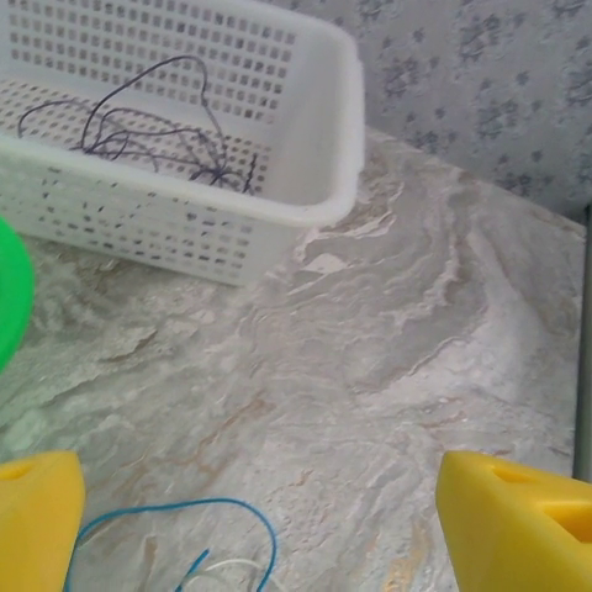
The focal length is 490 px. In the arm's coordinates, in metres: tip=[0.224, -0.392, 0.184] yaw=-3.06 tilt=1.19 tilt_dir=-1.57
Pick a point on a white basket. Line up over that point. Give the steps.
White basket: at (321, 123)
Spot straight below the gripper: below the picture
Error right in the picture: about 0.060 m
Error up in the picture: about 0.290 m
Picture right, in the arm's axes = (cos(yaw), sin(yaw)) = (cos(-3.06), sin(-3.06)) = (-0.997, -0.082)
Picture up, in the arm's axes = (-sin(yaw), cos(yaw)) = (0.082, -0.997)
Move = error right * picture right + error up * picture up = 0.060 * (-0.997, -0.082) + 0.290 * (0.082, -0.997) = (-0.036, -0.294) m
New position = tip + move = (0.224, -0.392) + (-0.036, -0.294) = (0.188, -0.686) m
Distance to move = sqrt((-0.036)^2 + (-0.294)^2) = 0.296 m
Lined up to begin with (within 0.02 m)? 0.296 >= 0.02, so no
